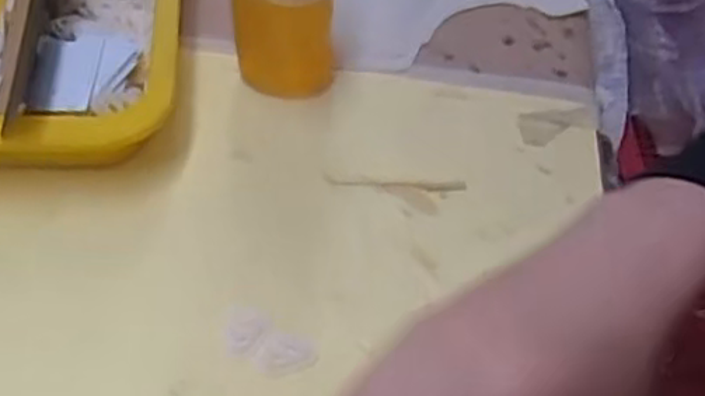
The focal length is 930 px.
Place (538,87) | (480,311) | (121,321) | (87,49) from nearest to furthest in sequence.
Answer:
1. (480,311)
2. (121,321)
3. (87,49)
4. (538,87)

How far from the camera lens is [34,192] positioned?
0.44 meters

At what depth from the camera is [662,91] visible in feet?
3.26

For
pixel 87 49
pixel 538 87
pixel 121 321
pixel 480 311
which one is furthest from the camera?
pixel 538 87

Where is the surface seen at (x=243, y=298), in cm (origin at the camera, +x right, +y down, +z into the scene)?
(-4.7, 4.3, 40.3)

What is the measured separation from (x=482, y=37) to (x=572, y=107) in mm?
70

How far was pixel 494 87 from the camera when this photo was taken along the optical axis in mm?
510

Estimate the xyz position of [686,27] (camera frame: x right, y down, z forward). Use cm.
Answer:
(34.1, -17.5, 94.8)

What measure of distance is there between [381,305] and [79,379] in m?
0.13

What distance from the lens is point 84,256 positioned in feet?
1.35

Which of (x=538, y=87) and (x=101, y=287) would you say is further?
(x=538, y=87)

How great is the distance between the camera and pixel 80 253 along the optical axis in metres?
0.41

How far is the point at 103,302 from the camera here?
15.68 inches

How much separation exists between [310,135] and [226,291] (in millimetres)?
105

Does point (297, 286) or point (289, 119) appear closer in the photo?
point (297, 286)

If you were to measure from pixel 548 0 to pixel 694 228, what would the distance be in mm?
273

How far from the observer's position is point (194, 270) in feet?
1.35

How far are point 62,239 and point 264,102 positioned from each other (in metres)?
0.13

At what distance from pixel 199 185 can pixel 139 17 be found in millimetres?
120

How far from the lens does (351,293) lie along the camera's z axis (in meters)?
0.41

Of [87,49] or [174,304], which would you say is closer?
[174,304]

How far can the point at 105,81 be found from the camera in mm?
438

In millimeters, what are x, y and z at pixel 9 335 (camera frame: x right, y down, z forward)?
(-142, 56, 386)
